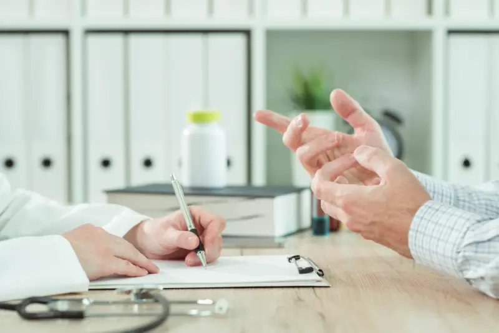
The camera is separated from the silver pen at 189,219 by 118.3 cm.
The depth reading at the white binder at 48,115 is 214.7 cm.
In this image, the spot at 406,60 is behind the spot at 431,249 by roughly 138.4 cm.
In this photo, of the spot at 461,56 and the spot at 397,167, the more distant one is the spot at 461,56.
